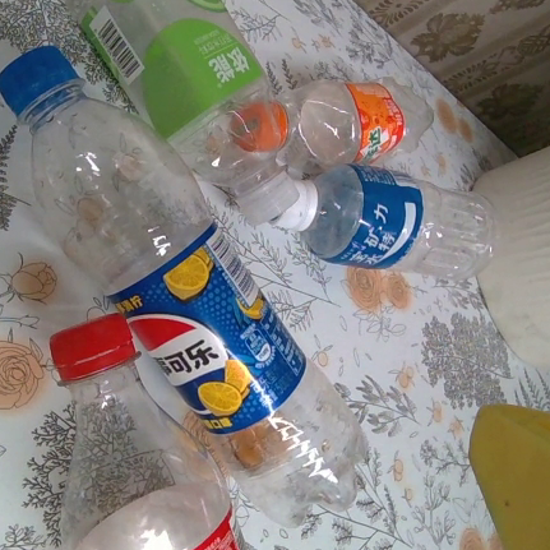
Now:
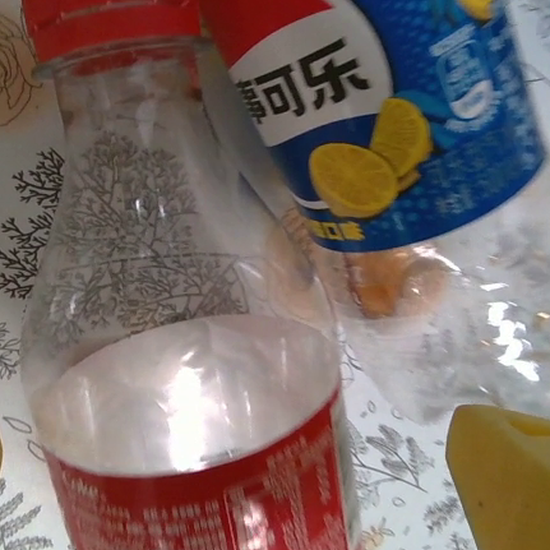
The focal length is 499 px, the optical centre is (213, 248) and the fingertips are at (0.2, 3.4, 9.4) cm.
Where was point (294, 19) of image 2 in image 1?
[179, 334]
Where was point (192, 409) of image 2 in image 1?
out of view
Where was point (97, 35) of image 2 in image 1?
[92, 368]
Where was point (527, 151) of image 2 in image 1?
[294, 367]
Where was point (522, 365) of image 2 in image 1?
[324, 473]
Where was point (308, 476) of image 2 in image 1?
out of view
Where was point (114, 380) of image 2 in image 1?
[105, 544]
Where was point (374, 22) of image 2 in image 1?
[214, 331]
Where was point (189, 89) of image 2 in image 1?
[134, 379]
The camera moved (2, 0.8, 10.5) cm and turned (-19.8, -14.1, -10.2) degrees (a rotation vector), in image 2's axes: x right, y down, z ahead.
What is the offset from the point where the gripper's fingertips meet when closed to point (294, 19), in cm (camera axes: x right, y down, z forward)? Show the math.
Match in image 1: (179, 334)
Lens distortion: small
With the camera's turn undone = (179, 334) rotated by (19.8, 14.1, 10.2) degrees = (304, 164)
Disparity in y = 164 - 19 = 145 px
Pixels from centre = 164 - 248 = -84 px
Depth = (focal length · move down - pixels from centre · move ahead) / disparity = (499 · 0.8 - (-84) · 10.5) / 145 = (399.2 - (-882)) / 145 = 1281.2 / 145 = 8.8 cm
Right of the camera = (x - centre x) · depth / focal length = (294 - 213) · 8.8 / 499 = 1.4 cm
Down from the camera = (y - centre y) · depth / focal length = (19 - 248) · 8.8 / 499 = -4.0 cm
Offset = (right, down, depth) - fingertips = (1.4, -4.0, 8.8) - (0.2, 3.4, 9.4) = (1.2, -7.4, -0.6) cm
If I closed now, would that point be between the fingertips? no
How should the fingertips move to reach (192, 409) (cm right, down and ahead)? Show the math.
Match in image 1: out of view, so can't triangulate
Depth ≈ 7.5 cm
Right of the camera = (x - centre x) · depth / focal length = (192 - 213) · 7.5 / 499 = -0.3 cm
Down from the camera = (y - centre y) · depth / focal length = (409 - 248) · 7.5 / 499 = 2.4 cm
Offset = (right, down, depth) - fingertips = (-0.3, 2.4, 7.5) - (0.2, 3.4, 9.4) = (-0.5, -1.0, -1.9) cm
If I closed now, would that point be between the fingertips? maybe
